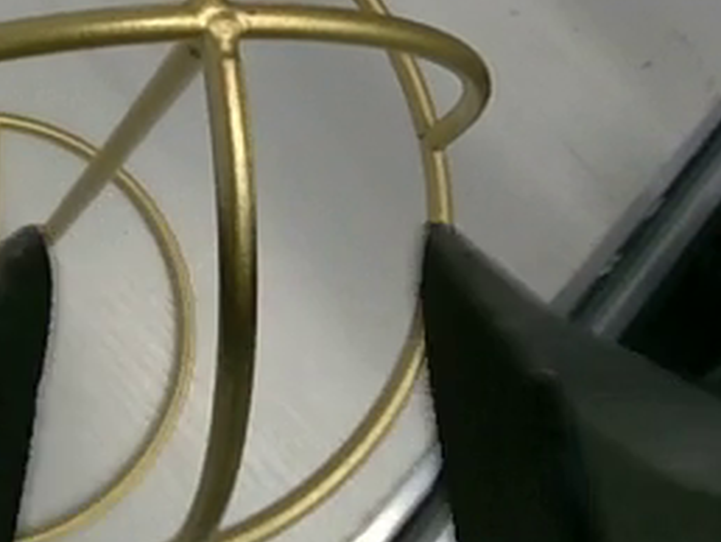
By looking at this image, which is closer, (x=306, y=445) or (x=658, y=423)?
(x=658, y=423)

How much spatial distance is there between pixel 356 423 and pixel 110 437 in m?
0.092

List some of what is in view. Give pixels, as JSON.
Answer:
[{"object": "gold wire stand", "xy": [222, 23]}]

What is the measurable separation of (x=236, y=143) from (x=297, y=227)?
267 millimetres

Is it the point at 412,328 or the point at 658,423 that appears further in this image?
the point at 412,328

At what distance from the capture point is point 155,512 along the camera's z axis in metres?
0.376

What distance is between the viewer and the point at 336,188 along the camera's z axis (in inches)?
16.80

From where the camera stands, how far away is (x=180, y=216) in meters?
0.399

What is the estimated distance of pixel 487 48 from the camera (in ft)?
1.553

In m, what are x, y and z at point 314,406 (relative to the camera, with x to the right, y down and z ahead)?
(-0.018, 0.048, 0.406)

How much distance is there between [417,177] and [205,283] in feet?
0.319

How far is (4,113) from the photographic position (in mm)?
375

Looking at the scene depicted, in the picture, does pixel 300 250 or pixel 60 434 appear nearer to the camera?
pixel 60 434

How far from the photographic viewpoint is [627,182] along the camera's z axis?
48.7cm

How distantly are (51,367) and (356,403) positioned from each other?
113 millimetres

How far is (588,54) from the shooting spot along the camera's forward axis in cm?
49.4

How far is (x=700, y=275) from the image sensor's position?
0.478 meters

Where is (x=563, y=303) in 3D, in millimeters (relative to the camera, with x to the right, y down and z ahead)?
(81, 12, 463)
